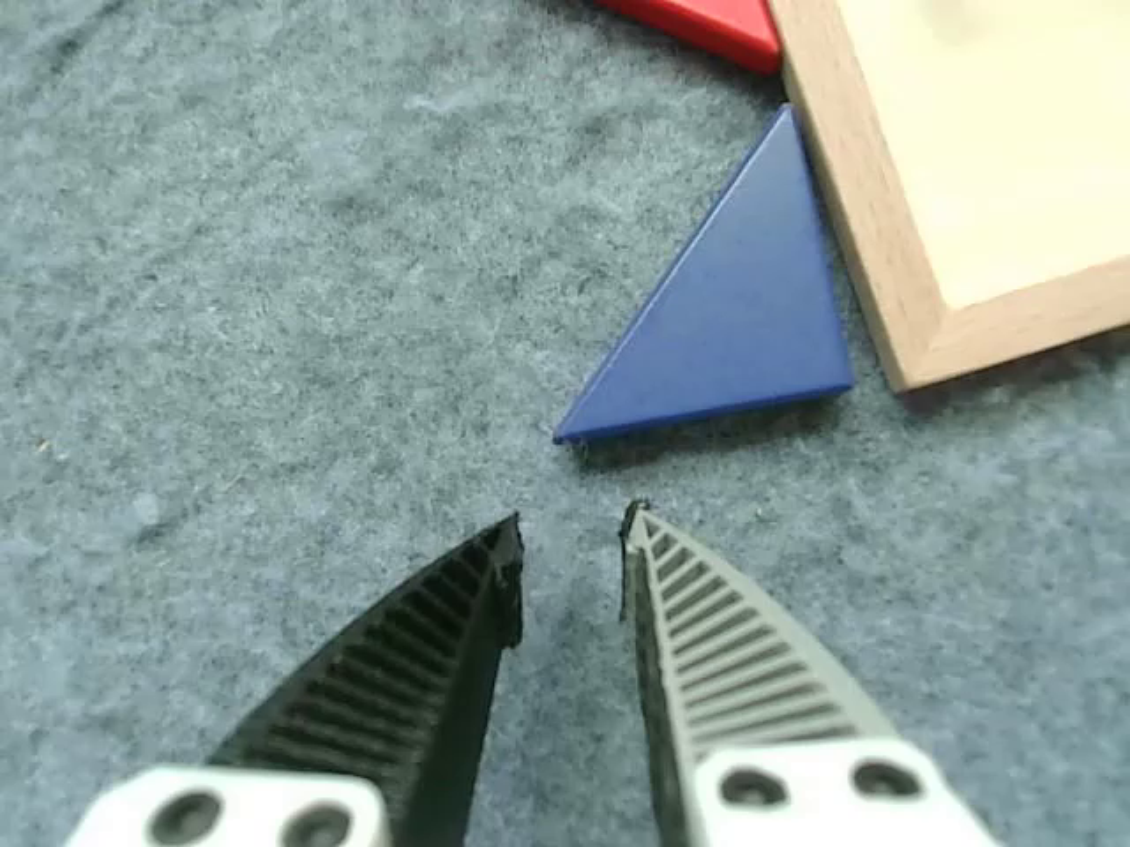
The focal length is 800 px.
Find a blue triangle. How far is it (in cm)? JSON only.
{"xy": [735, 330], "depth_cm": 12.5}
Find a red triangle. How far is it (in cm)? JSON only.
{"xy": [735, 30], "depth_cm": 12.9}
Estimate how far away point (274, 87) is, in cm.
15.0
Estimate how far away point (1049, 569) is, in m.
0.125
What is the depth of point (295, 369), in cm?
14.6
